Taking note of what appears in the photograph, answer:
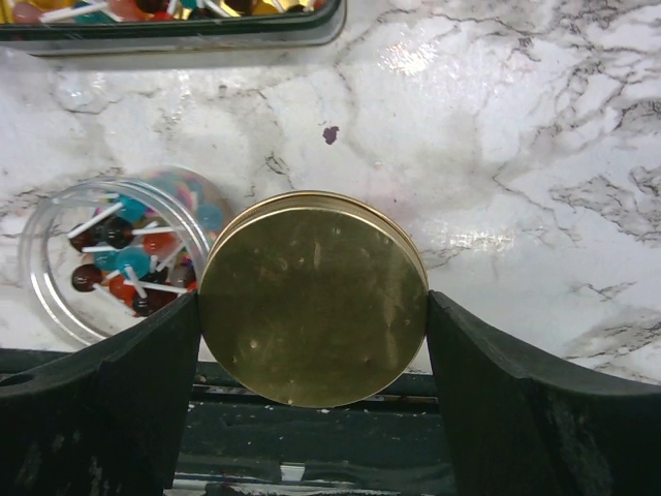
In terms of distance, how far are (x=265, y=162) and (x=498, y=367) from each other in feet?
0.545

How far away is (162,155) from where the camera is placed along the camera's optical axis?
21.8 centimetres

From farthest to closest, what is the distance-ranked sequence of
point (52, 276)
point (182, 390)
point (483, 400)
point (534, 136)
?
point (534, 136), point (52, 276), point (182, 390), point (483, 400)

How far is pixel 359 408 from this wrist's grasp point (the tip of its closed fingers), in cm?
14.1

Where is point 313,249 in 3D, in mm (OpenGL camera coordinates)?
(-7, 0, -132)

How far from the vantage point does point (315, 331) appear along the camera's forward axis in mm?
143

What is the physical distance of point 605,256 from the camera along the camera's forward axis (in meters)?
0.223

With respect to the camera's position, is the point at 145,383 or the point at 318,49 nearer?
the point at 145,383

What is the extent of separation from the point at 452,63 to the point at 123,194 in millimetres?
168

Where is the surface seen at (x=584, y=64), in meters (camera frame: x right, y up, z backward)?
(0.123, 0.092, -0.197)

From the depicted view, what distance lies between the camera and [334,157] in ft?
0.705

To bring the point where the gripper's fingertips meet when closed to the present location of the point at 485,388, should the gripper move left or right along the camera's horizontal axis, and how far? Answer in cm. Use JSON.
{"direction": "right", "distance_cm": 4.1}

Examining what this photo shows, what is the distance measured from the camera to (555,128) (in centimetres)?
20.5

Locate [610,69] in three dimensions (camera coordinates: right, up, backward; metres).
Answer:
(0.136, 0.089, -0.197)

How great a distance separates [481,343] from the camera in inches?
3.79

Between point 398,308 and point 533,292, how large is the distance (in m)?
0.130

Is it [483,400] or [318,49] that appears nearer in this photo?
[483,400]

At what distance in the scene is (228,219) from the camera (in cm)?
21.6

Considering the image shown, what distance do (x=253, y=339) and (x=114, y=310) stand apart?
5.76 inches

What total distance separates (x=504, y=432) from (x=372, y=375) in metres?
0.069

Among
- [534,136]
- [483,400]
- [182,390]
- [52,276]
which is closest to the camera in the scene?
[483,400]

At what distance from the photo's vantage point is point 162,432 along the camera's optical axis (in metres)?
0.109

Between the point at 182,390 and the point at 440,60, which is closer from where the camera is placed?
the point at 182,390

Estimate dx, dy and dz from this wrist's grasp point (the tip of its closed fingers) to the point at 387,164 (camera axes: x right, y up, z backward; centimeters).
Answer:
(3.4, 6.5, -6.5)

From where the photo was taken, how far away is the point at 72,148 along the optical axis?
0.721 feet

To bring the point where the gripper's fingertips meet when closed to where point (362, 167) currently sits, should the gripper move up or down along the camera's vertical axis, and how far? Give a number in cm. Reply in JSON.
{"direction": "up", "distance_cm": 6.4}

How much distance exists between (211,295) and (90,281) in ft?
0.320
